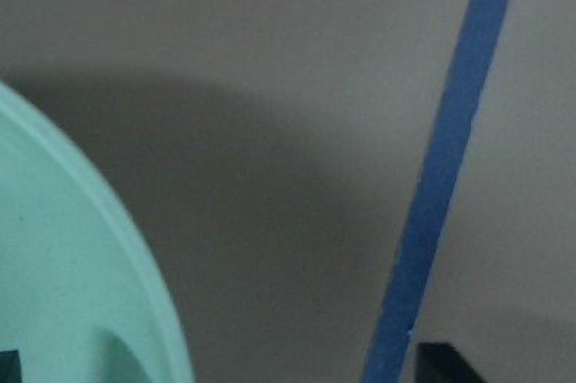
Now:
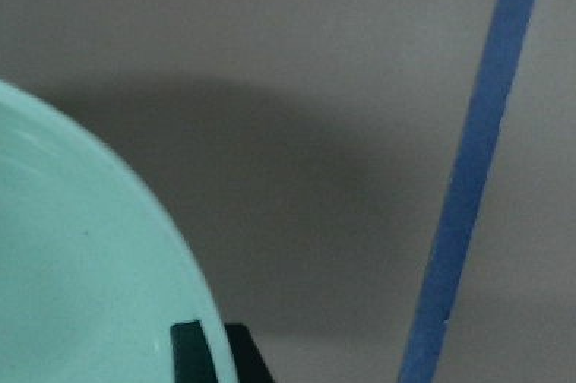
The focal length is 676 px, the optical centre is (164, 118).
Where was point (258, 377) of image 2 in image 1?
on the gripper
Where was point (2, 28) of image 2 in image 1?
out of view
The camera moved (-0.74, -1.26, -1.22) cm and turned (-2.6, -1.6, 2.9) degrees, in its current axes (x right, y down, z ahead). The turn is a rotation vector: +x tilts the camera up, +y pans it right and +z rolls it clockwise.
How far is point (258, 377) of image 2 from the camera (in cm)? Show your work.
In image 1: it moves with the camera, so can't triangulate
Depth ≈ 13.1 cm
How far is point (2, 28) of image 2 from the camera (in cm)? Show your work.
In image 1: out of view, so can't triangulate
Depth ≈ 18.2 cm
